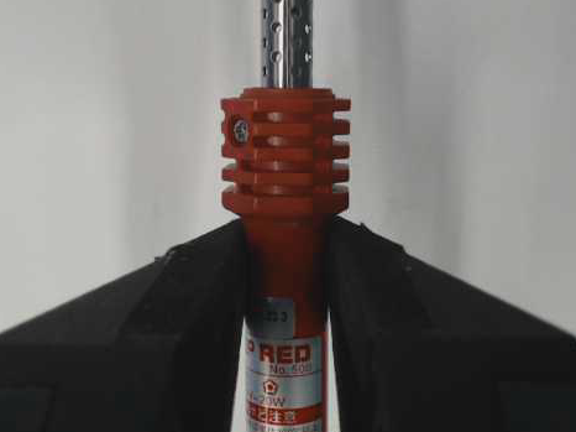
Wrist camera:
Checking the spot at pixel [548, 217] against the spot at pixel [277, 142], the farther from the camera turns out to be the spot at pixel [548, 217].
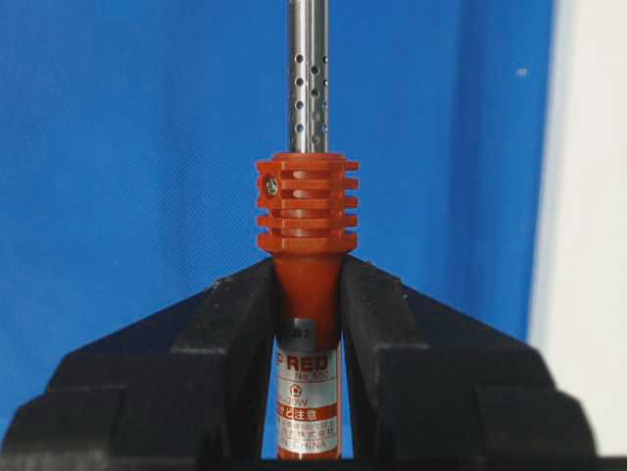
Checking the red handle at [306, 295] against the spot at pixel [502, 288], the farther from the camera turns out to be the spot at pixel [502, 288].
